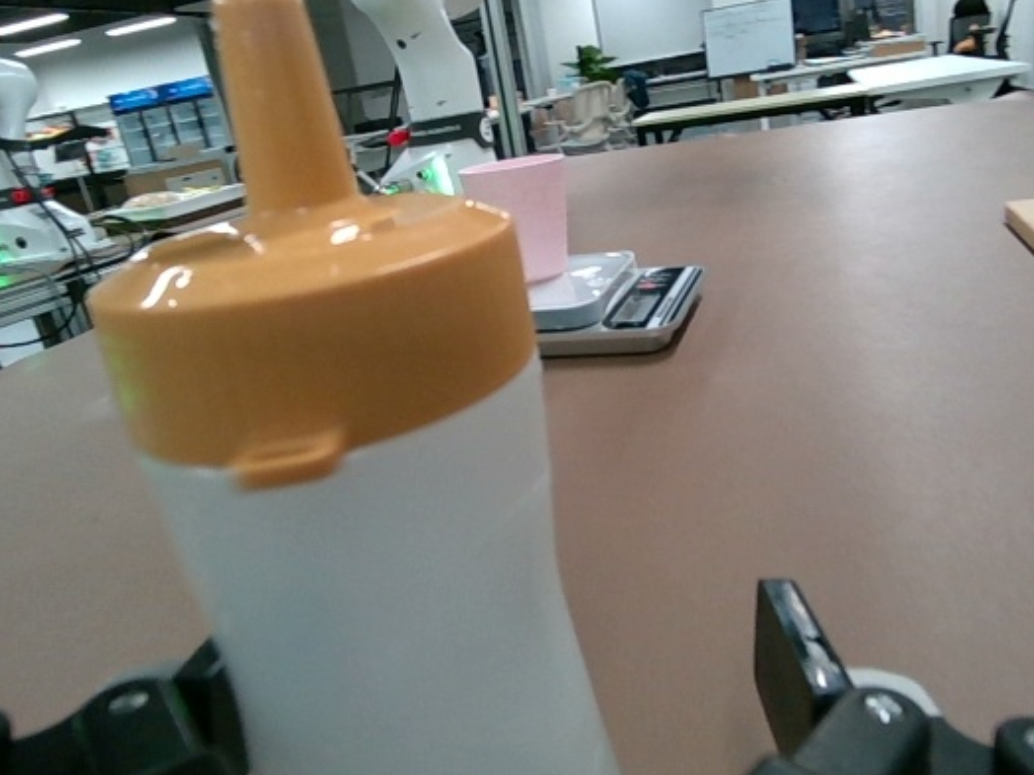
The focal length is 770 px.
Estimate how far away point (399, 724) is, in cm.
9.7
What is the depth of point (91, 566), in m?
0.345
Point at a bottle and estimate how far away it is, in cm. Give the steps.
Position in the image: (358, 531)
Edge pixels: (115, 396), (529, 316)
Span in the image = sqrt((529 - 115)^2 + (396 - 316)^2) = 422 px
Real span: about 4.8 cm
Distance from the camera = focal length * real span / span in the image = 770 * 4.8 / 422 = 8.8 cm
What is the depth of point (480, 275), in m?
0.089
